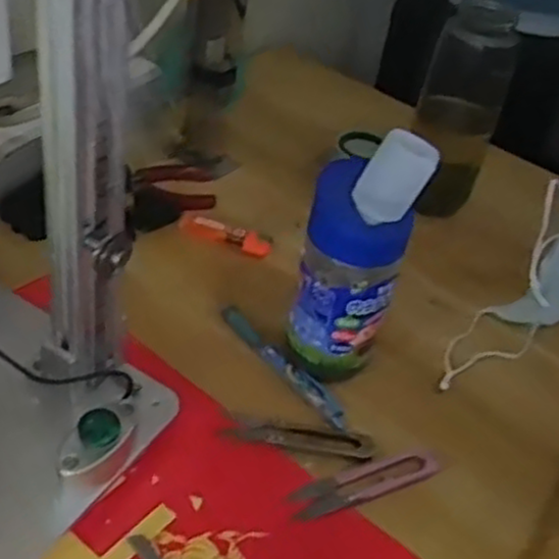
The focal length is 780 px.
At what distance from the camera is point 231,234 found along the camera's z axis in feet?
2.106

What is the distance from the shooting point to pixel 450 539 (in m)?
0.476

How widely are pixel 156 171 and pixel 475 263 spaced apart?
0.292 metres

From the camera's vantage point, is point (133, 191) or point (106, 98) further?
point (133, 191)

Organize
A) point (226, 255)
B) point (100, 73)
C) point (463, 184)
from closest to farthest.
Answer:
point (100, 73) < point (226, 255) < point (463, 184)

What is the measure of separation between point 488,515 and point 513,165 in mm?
397

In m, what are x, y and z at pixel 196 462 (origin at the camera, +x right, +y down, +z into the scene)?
(-0.051, 0.111, 0.485)

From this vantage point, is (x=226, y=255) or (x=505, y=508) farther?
(x=226, y=255)

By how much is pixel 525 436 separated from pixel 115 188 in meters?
0.319

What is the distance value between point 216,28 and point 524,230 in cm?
33.3

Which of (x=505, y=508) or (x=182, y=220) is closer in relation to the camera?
(x=505, y=508)

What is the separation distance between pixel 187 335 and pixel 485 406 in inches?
8.44

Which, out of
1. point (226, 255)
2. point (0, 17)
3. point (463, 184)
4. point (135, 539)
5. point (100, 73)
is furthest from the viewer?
point (463, 184)

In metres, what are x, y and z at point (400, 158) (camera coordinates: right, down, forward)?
(0.071, -0.071, 0.453)

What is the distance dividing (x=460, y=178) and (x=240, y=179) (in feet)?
0.686

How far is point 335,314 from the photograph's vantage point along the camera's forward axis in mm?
510

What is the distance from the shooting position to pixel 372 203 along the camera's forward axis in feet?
1.549

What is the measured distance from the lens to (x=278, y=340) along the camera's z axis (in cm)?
57.3

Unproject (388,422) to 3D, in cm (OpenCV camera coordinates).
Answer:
(7.3, 9.6, 53.1)

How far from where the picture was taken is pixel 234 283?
1.993 feet

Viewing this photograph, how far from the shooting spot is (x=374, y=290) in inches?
19.65

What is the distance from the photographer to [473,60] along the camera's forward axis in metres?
0.634

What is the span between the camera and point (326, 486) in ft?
1.592
